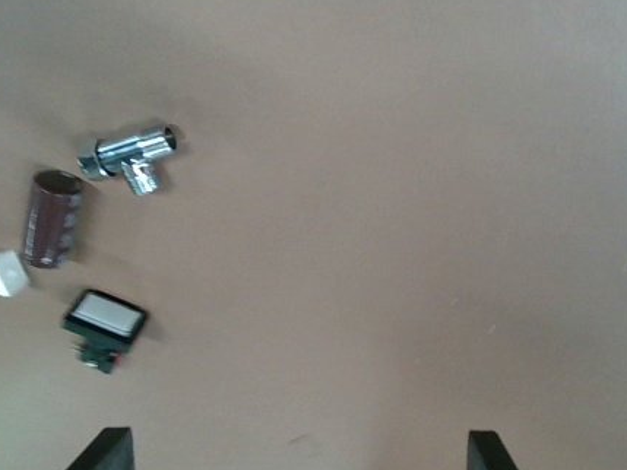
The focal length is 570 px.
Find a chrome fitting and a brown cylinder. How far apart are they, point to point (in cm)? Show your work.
Chrome fitting: at (130, 156), depth ≈ 34.3 cm
Brown cylinder: at (51, 219), depth ≈ 36.1 cm
Gap across the image ≈ 6.8 cm
Depth gap = 36.1 - 34.3 = 1.8 cm
Total distance = √(gap across the image² + depth gap²) = √(6.8² + 1.8²) = 7.0 cm
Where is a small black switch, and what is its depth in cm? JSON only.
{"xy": [105, 323], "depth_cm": 39.3}
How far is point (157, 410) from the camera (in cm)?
46.2
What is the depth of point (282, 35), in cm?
32.2
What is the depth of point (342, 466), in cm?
47.3
